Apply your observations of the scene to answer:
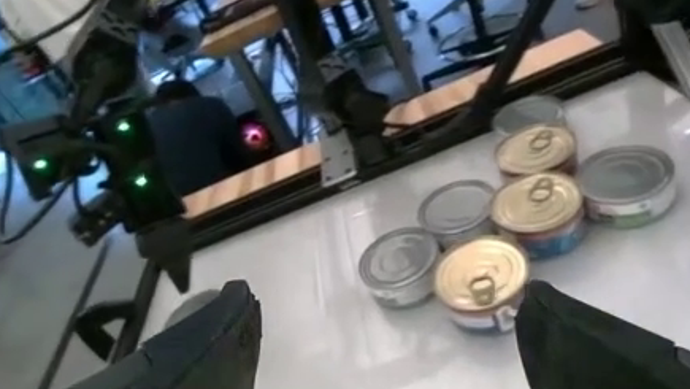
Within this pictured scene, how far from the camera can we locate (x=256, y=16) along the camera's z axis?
187.9 cm

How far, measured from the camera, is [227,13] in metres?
2.088

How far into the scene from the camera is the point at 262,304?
62.3 cm

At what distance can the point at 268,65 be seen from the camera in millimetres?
2114

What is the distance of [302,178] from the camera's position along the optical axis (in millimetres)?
802

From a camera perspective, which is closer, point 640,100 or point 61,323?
point 640,100

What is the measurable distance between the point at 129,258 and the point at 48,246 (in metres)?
0.995

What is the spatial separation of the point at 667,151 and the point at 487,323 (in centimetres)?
29.3

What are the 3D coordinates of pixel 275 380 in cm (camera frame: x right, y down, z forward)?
(-7.2, 19.2, 52.0)

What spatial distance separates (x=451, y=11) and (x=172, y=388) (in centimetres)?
337.6

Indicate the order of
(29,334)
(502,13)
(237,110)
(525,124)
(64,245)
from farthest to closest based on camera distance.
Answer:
(64,245), (502,13), (29,334), (237,110), (525,124)

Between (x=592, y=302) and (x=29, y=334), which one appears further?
(x=29, y=334)

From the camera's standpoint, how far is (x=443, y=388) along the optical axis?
43.6 cm

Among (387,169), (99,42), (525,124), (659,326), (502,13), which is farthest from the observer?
(502,13)

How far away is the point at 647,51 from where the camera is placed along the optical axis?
65.6cm

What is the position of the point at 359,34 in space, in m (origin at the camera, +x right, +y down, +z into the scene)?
(0.091, -1.049, 3.424)

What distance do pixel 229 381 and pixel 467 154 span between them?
2.088 feet

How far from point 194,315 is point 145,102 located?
0.494 metres

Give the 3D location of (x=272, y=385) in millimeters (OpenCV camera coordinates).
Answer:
(-75, 196, 517)

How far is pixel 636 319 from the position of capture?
414mm

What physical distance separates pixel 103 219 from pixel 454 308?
35.7cm

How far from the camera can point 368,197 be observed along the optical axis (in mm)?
703

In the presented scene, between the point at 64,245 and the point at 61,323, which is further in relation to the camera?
the point at 64,245
